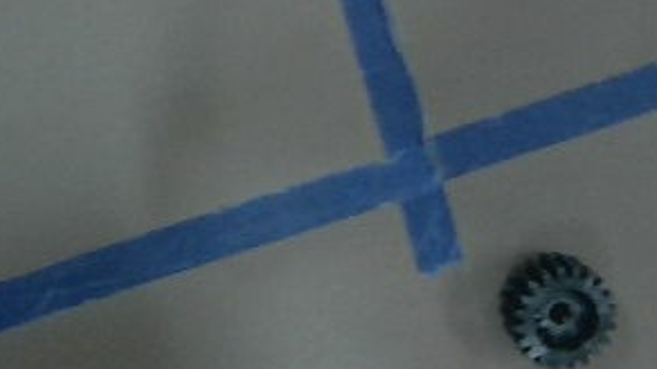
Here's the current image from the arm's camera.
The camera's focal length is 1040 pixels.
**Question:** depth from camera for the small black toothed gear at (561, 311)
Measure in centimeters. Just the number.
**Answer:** 21.7

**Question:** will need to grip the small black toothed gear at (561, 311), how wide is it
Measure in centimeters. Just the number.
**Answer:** 2.3

